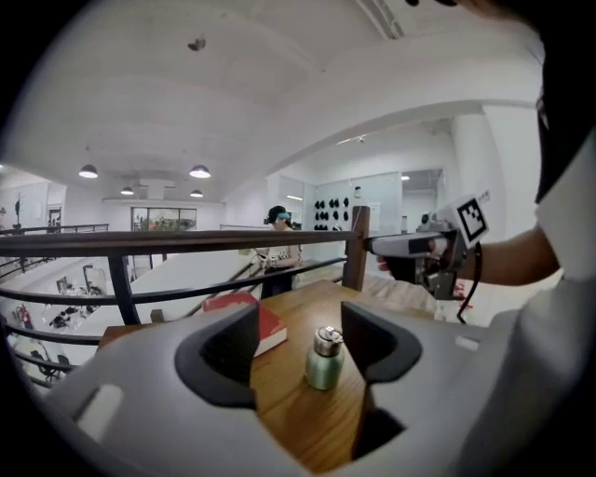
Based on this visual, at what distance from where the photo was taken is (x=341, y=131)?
134.4 centimetres

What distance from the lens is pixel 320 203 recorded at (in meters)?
4.139

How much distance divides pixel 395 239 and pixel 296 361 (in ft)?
1.110

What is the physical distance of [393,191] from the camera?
8.729 feet

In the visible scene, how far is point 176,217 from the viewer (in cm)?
444.6

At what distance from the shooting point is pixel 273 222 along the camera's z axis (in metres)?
1.394

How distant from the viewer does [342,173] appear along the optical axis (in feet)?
11.474

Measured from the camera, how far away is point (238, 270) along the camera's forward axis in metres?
1.929

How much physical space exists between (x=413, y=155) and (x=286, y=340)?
3.663 meters

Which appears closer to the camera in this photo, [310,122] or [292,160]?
[310,122]

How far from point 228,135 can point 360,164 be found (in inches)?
132.62

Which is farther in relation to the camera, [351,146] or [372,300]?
[351,146]

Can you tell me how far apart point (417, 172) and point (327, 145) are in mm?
2212

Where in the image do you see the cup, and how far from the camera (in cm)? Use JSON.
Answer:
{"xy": [324, 359], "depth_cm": 19.2}

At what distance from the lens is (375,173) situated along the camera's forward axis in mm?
2876

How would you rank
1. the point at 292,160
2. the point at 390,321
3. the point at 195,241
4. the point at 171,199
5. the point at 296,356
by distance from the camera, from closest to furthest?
1. the point at 390,321
2. the point at 296,356
3. the point at 195,241
4. the point at 292,160
5. the point at 171,199

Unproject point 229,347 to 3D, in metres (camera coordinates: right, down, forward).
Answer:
(-0.046, 0.072, 0.072)

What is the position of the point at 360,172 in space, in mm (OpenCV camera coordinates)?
(1495, -1614, 3138)
